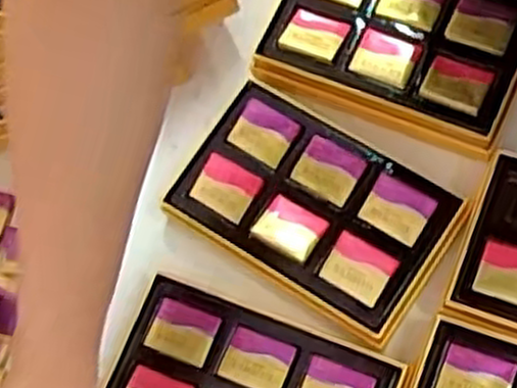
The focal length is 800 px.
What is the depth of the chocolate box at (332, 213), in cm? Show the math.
Endpoints: (206, 137), (428, 279)
True span ≈ 16.1 cm
Span in pixels = √((428 - 206)² + (279 - 137)²) = 264 px
Depth = focal length · true span / span in pixels = 800 · 16.1 / 264 = 48.8 cm
